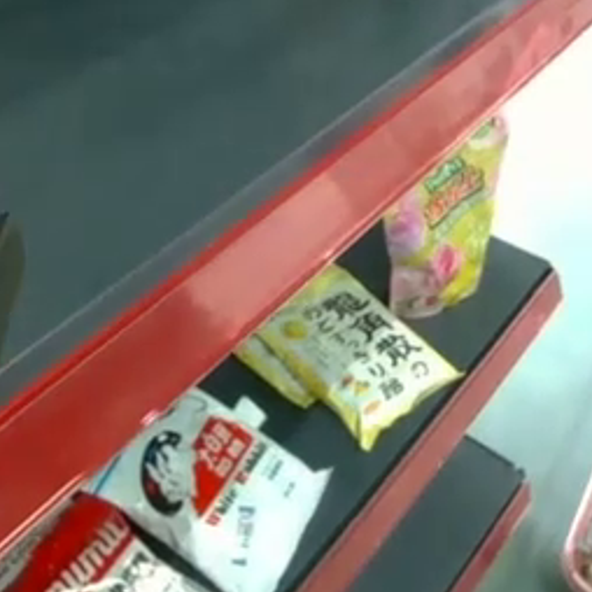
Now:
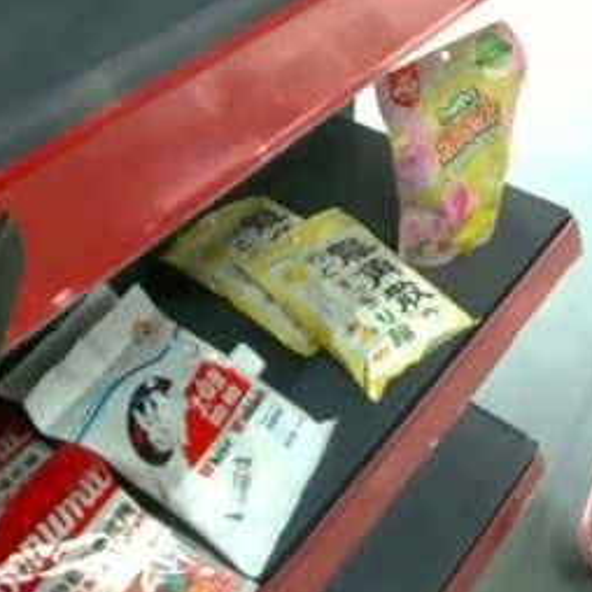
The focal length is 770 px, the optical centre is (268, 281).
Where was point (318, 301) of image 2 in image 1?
[314, 355]
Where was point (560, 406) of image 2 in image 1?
[546, 435]
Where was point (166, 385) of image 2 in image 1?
[176, 439]
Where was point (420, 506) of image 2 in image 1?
[412, 533]
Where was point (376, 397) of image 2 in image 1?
[368, 447]
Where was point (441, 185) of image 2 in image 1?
[429, 247]
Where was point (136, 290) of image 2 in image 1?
hidden
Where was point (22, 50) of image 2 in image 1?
[74, 239]
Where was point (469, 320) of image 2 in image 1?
[455, 372]
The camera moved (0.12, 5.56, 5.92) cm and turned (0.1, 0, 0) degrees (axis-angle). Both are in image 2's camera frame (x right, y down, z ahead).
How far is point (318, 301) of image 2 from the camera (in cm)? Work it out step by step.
Same point in image 1: (314, 355)
Lens distortion: small
Without the rotation = (314, 355) rotated by (-0.1, 0, 0) degrees = (314, 356)
Disparity in y = 356 - 301 = 55 px
Pixels from centre = 356 - 281 = 75 px
Depth = (focal length × move down - pixels from centre × move ahead) / disparity = (770 × 5.56 - 75 × 5.92) / 55 = (4281.2 - 444) / 55 = 3837.2 / 55 = 69.8 cm
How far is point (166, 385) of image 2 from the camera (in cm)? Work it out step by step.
Same point in image 1: (176, 439)
Lens distortion: small
Without the rotation = (176, 439) rotated by (-0.1, 0, 0) degrees = (176, 440)
Disparity in y = 440 - 385 = 55 px
Pixels from centre = 440 - 281 = 159 px
Depth = (focal length × move down - pixels from centre × move ahead) / disparity = (770 × 5.56 - 159 × 5.92) / 55 = (4281.2 - 941.28) / 55 = 3339.92 / 55 = 60.7 cm
